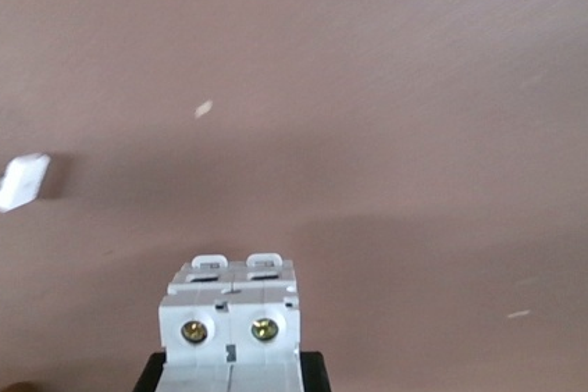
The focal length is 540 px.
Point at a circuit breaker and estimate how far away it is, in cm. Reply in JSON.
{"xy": [228, 385], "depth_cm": 13.2}
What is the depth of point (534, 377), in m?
0.231
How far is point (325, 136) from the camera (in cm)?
21.9
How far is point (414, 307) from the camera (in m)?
0.229
